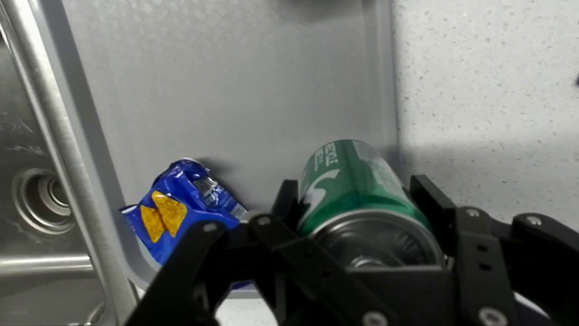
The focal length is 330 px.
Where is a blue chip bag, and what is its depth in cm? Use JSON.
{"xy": [186, 199], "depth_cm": 29.5}
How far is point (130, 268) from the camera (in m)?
0.368
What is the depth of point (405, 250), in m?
0.126
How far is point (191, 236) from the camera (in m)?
0.111
